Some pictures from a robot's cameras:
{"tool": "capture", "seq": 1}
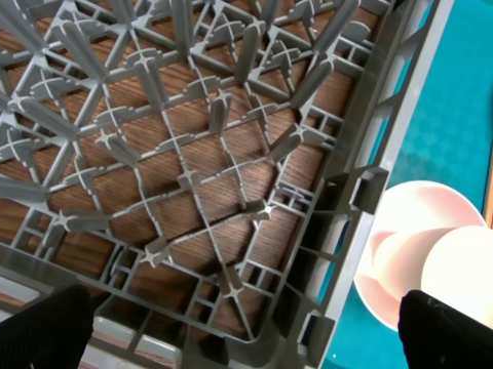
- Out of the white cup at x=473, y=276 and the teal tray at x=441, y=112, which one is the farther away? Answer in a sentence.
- The farther one is the teal tray.
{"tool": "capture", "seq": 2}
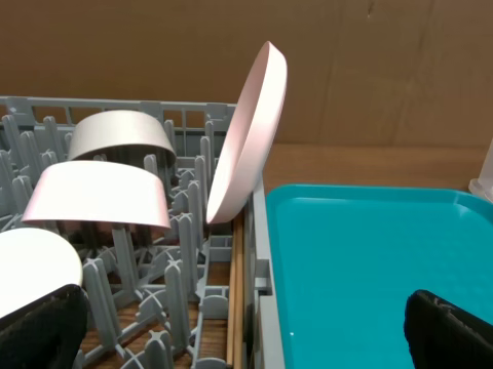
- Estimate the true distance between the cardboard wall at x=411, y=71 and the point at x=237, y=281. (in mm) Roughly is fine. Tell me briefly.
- Looks like 494 millimetres.
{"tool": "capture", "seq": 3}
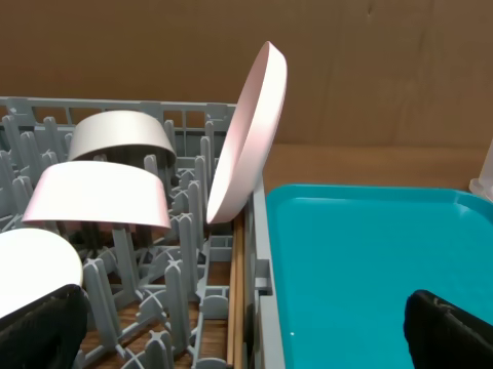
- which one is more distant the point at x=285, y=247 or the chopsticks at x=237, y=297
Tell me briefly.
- Probably the point at x=285, y=247.
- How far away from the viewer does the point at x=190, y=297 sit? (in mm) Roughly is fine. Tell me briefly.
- Depth: 286 millimetres.
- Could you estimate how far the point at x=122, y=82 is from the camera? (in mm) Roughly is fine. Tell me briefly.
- Looks like 565 millimetres.
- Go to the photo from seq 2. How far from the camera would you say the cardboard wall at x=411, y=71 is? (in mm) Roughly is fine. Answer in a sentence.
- I'd say 564 millimetres.
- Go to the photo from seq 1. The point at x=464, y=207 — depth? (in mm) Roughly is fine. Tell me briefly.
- Depth: 265 millimetres.
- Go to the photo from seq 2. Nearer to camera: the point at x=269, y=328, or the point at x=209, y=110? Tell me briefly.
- The point at x=269, y=328, it seems.
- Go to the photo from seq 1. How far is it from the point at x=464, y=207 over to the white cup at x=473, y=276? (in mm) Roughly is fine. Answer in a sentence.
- It's about 69 millimetres.
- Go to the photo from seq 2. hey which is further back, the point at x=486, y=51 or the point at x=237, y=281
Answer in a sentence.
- My answer is the point at x=486, y=51.
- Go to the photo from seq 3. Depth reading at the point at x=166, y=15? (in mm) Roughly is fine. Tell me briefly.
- Approximately 511 millimetres.
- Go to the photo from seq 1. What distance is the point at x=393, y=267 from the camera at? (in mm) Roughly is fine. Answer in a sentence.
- The camera is 253 millimetres from the point at x=393, y=267.
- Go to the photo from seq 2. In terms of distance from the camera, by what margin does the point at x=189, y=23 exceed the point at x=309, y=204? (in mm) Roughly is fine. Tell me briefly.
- About 78 millimetres.
